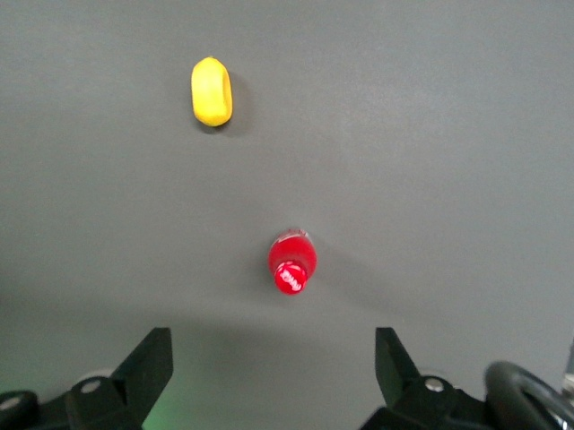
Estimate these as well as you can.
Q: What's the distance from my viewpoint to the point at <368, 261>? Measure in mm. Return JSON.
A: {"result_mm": 472}
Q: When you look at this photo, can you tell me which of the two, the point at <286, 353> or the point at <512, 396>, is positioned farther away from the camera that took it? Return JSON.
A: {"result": "point at <286, 353>"}
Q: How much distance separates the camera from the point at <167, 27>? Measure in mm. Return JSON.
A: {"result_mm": 452}
